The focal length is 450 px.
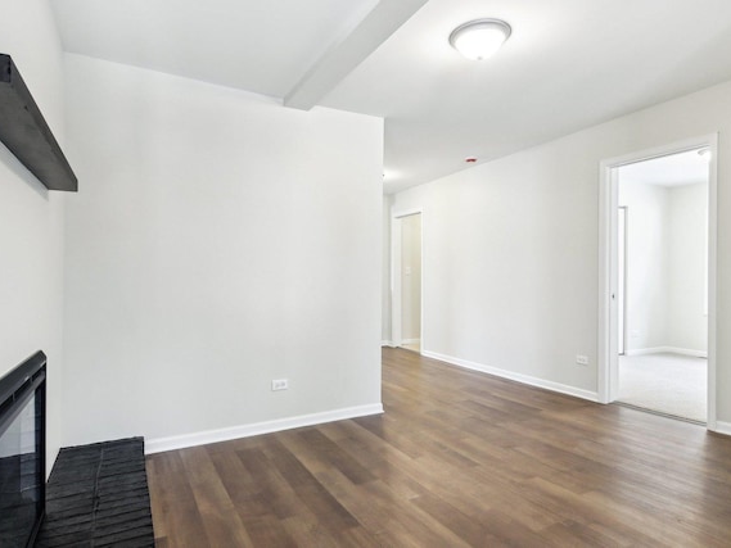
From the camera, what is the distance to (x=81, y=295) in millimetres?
2945

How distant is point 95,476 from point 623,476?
9.78 ft

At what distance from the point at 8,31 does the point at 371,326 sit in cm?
304

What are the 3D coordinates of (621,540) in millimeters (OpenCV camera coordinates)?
(1142, 1193, 1989)

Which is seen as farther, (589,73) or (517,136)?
(517,136)

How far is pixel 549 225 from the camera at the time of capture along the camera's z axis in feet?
15.6

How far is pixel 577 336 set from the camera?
4.43m

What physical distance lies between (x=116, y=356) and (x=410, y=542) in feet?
7.24

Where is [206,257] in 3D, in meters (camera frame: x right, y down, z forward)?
(-1.15, -0.12, 3.30)

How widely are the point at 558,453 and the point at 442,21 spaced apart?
2798 millimetres

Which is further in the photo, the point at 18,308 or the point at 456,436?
the point at 456,436

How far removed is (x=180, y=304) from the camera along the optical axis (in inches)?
127

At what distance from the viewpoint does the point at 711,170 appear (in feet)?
11.3

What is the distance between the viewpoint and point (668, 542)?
197 centimetres

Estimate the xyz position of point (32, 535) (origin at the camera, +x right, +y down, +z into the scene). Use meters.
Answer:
(-1.31, 1.03, 1.81)

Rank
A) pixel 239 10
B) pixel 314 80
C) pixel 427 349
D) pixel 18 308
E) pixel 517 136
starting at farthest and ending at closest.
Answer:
pixel 427 349, pixel 517 136, pixel 314 80, pixel 239 10, pixel 18 308

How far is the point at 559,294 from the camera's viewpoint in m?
4.63

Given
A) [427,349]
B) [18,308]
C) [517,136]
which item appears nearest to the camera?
[18,308]

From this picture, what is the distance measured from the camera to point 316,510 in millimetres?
2318

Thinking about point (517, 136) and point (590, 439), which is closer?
point (590, 439)

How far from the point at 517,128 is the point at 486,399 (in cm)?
263

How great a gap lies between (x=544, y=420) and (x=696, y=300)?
4659mm

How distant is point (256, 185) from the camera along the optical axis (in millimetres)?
3487
